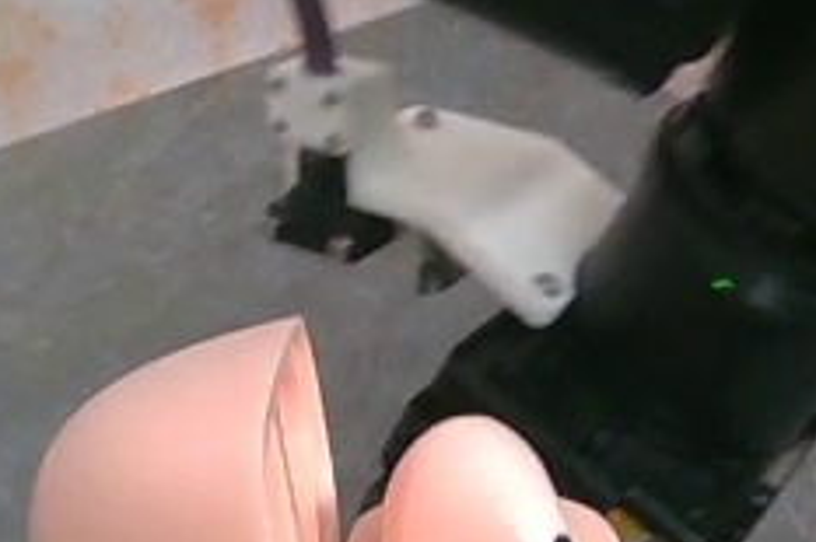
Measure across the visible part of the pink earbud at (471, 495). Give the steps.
Real size ≈ 1.2 cm
Opposite edges: (389, 486), (559, 505)
Size in pixels = √((559 − 389)² + (505 − 486)²) = 171 px
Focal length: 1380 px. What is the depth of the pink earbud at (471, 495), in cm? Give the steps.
Depth = focal length × real size ÷ size in pixels = 1380 × 1.2 ÷ 171 = 9.7 cm
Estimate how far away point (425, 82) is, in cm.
80.4
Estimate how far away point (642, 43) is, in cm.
22.1
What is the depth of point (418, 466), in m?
0.10
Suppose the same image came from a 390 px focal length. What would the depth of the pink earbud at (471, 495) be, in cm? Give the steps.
Depth = focal length × real size ÷ size in pixels = 390 × 1.2 ÷ 171 = 2.7 cm
